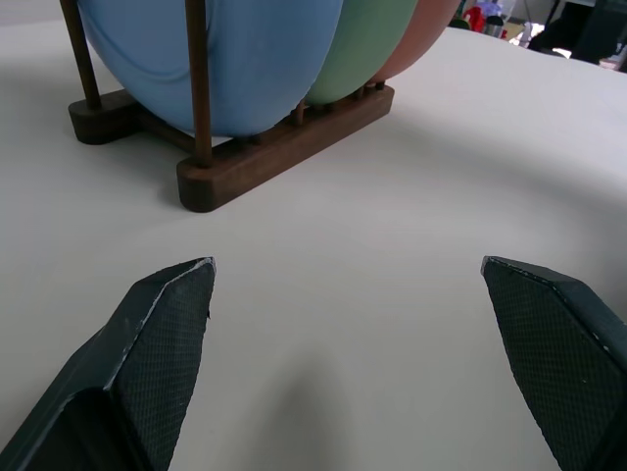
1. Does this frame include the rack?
Yes.
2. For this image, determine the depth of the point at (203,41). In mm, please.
163
